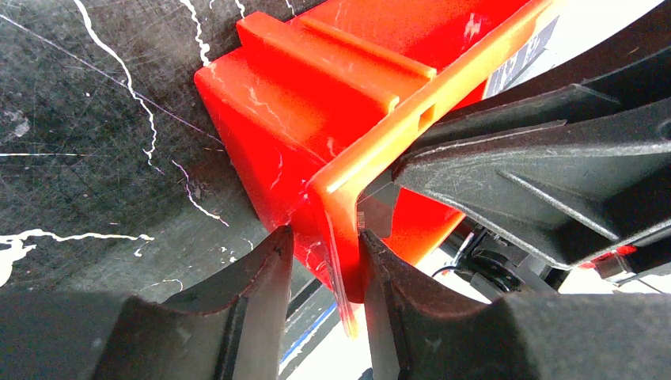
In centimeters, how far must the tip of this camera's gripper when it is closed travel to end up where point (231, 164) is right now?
5.2

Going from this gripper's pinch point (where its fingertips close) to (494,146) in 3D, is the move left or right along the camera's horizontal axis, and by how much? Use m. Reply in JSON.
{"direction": "right", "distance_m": 0.057}

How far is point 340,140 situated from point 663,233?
0.388 feet

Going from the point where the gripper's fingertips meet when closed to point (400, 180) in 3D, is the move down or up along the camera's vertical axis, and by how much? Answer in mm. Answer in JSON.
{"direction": "up", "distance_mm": 23}

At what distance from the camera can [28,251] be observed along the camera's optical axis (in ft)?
0.362

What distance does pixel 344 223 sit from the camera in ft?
0.285

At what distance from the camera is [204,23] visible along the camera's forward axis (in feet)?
0.367

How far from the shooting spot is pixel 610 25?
390 mm

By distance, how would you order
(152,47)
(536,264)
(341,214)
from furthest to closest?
(536,264) > (152,47) > (341,214)

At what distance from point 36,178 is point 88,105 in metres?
0.027

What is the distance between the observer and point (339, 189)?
7.6 centimetres

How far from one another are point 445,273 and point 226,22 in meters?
0.333

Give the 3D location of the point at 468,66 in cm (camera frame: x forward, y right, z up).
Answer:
(8.9, 3.6, 3.3)

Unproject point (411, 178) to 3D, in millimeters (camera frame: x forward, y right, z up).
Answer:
(125, 30, 5)

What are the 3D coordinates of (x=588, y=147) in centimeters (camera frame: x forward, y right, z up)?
(10.2, 7.8, 1.4)

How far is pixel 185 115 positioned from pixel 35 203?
0.054m

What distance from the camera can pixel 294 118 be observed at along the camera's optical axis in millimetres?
98

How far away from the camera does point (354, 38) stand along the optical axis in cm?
10.4

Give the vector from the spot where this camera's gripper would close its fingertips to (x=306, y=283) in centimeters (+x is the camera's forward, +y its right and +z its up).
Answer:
(14.4, -1.7, -6.0)

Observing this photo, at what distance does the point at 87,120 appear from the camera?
102 millimetres

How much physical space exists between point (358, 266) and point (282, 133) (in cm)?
5.1

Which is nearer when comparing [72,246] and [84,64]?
[84,64]

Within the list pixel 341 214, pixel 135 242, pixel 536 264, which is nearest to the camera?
pixel 341 214

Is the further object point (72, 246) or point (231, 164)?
point (231, 164)

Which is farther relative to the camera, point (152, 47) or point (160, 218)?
point (160, 218)

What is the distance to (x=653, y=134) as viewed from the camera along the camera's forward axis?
9.5cm

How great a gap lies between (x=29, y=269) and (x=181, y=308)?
8.6 centimetres
